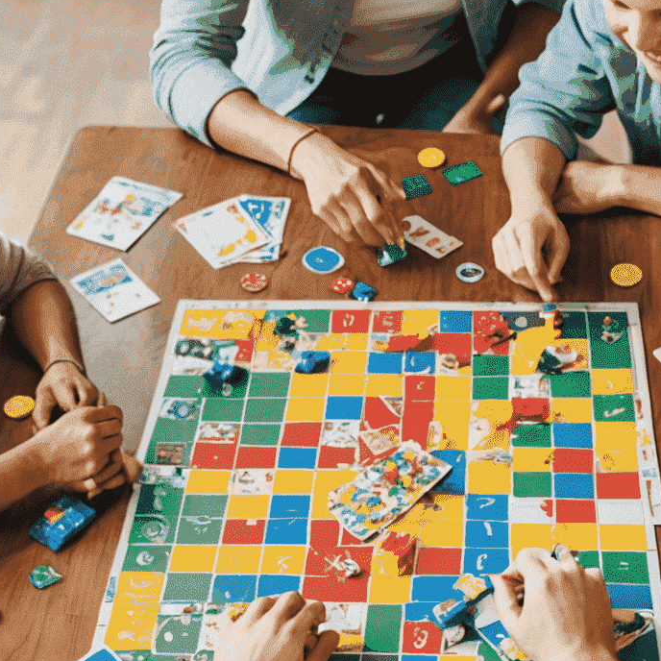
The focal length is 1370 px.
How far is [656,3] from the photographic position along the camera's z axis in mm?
1582

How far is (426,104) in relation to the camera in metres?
2.34

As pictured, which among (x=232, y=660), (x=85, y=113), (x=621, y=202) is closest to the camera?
(x=232, y=660)

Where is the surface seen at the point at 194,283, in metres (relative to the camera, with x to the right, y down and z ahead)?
(-0.16, -0.06, 1.67)

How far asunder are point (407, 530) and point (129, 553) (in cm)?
28

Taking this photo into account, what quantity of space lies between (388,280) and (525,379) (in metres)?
0.24

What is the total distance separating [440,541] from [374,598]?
94 mm

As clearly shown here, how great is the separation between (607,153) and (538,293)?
1821 millimetres

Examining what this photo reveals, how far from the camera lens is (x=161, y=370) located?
1.57 meters

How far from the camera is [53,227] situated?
1.78m

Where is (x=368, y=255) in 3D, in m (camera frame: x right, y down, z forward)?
(0.05, -0.09, 1.71)

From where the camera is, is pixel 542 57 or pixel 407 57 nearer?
pixel 542 57

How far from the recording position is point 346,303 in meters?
1.63

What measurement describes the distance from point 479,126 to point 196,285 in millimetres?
701

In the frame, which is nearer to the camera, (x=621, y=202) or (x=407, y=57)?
(x=621, y=202)

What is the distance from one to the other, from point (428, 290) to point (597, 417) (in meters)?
0.29

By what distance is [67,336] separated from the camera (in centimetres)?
157

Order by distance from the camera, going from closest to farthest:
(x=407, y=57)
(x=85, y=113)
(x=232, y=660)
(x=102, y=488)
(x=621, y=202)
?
(x=232, y=660) < (x=102, y=488) < (x=621, y=202) < (x=407, y=57) < (x=85, y=113)

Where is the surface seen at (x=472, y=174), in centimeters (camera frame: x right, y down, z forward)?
(19, -21, 183)

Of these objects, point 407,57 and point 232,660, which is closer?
point 232,660

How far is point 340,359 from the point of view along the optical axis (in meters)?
1.55

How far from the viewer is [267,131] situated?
1.84 meters

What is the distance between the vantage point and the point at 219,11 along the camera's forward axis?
2.02m
